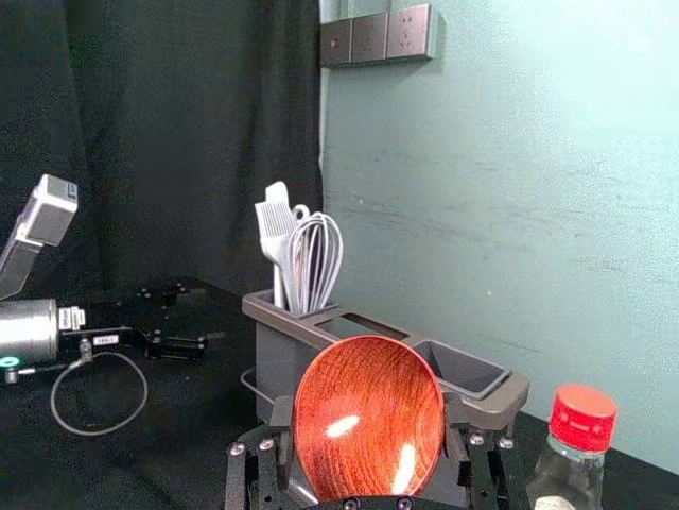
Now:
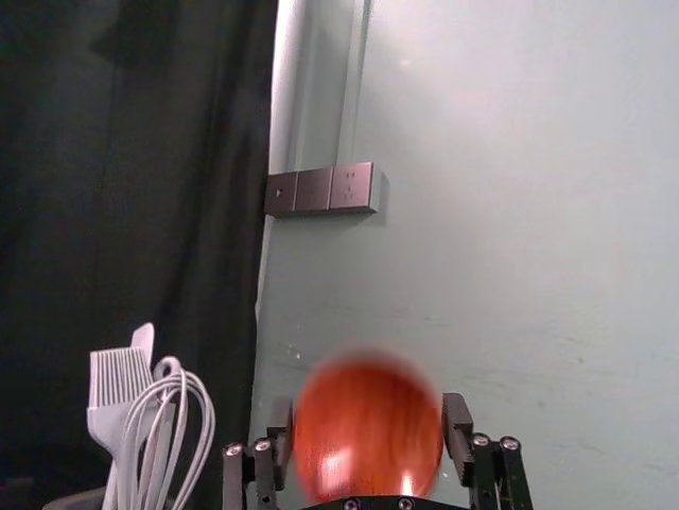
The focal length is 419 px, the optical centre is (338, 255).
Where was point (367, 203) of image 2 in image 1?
[424, 51]
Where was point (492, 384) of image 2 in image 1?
[535, 219]
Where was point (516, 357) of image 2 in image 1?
[559, 196]
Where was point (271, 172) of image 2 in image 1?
[323, 20]
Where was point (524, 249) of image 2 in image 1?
[580, 93]
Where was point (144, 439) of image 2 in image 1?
[295, 258]
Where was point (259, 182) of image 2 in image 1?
[313, 32]
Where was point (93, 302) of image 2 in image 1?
[184, 162]
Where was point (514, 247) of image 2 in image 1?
[570, 91]
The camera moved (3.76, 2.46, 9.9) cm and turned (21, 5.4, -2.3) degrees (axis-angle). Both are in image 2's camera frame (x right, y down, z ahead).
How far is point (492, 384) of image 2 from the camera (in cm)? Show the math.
Same point in image 1: (535, 219)
Lens distortion: small
With the camera's turn undone = (535, 219) rotated by (-21, -5.4, 2.3) degrees = (493, 382)
Shift in y = 382 - 384 = -2 px, too small to triangulate
Estimated depth ≈ 62.8 cm
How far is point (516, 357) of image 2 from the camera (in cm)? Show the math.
Same point in image 1: (559, 196)
Lens distortion: small
With the camera's turn undone = (559, 196) rotated by (-21, -5.4, 2.3) degrees = (513, 359)
Shift in x = 513 - 516 = -3 px, too small to triangulate
Estimated depth ≈ 61.6 cm
